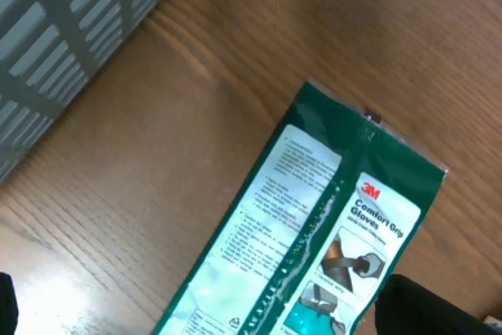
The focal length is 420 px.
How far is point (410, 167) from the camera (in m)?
0.346
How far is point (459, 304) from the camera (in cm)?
33.9
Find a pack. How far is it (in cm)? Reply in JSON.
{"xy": [274, 296], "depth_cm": 31.9}
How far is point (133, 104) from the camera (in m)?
0.342
